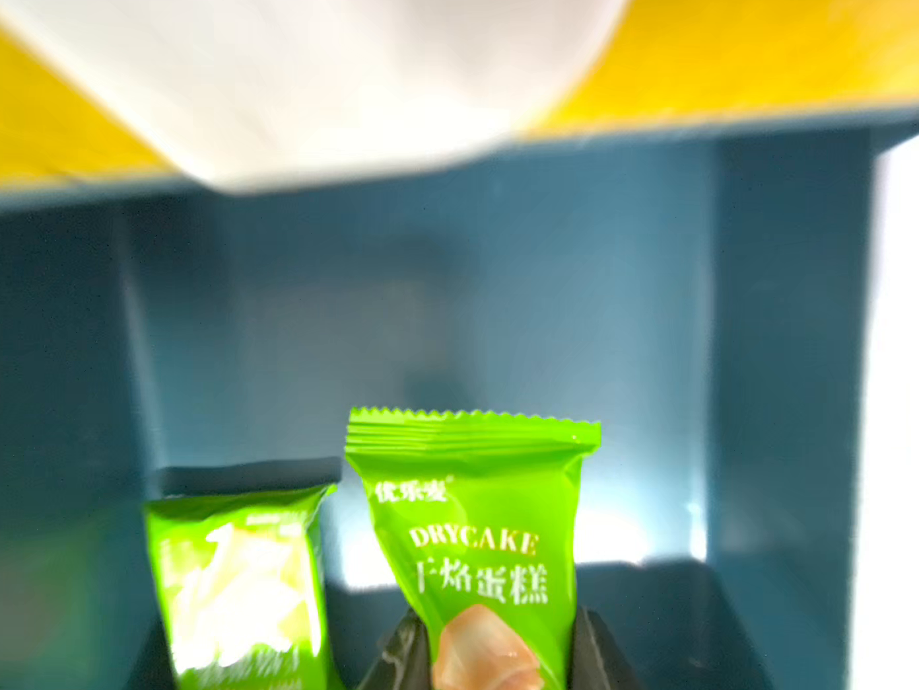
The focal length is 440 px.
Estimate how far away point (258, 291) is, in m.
0.138
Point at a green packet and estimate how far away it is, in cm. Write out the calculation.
Position in the image: (236, 551)
Edges: (163, 620), (323, 606)
Span in pixels = sqrt((323 - 163)^2 + (620 - 606)^2) = 161 px
True span ≈ 4.7 cm
Distance = focal length * true span / span in pixels = 440 * 4.7 / 161 = 12.8 cm
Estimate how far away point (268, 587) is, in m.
0.135
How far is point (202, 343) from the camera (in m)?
0.138
